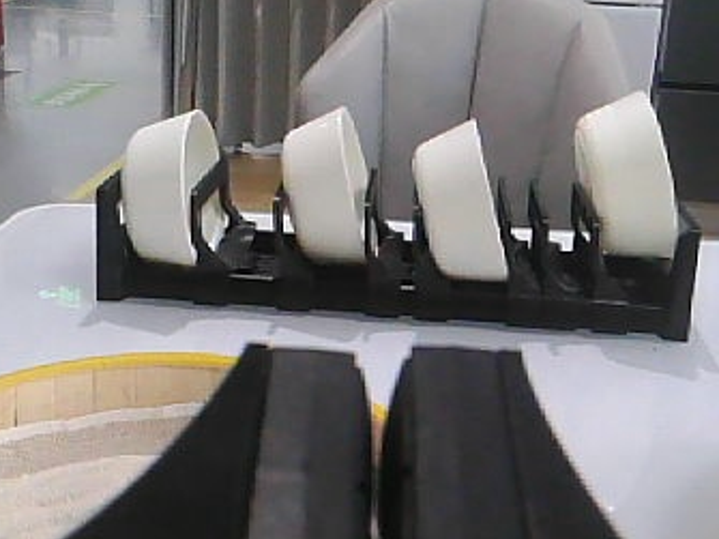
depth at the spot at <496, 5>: 154 centimetres
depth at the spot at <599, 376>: 65 centimetres
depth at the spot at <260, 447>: 10 centimetres
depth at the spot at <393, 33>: 156 centimetres
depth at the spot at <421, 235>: 74 centimetres
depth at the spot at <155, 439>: 50 centimetres
